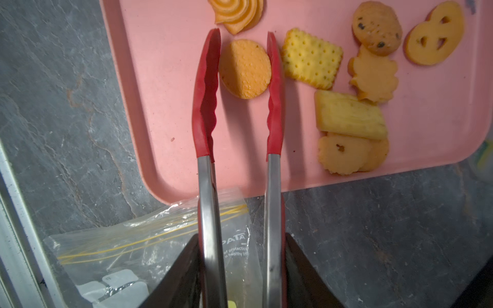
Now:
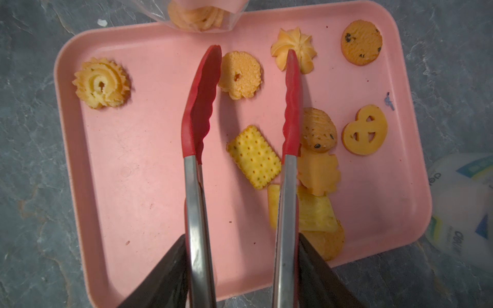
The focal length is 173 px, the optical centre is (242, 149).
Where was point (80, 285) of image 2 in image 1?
[131, 174]
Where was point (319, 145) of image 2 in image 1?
[383, 44]
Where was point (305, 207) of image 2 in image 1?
[356, 112]
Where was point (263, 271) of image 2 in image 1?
[300, 178]
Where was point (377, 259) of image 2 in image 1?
[412, 179]
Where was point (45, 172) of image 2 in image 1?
[87, 62]
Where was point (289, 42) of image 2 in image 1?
out of view
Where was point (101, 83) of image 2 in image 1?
out of view
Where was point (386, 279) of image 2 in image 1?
[416, 198]
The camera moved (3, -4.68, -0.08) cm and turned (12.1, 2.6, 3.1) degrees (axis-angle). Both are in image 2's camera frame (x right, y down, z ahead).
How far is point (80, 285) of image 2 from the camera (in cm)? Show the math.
Match in image 1: (131, 174)
Lens distortion: small, but non-square pixels can throw off triangulation
Estimated depth ≈ 14.2 cm
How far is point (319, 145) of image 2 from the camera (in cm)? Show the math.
Match in image 1: (383, 44)
Lens distortion: small, but non-square pixels can throw off triangulation
Estimated depth ≈ 14.7 cm
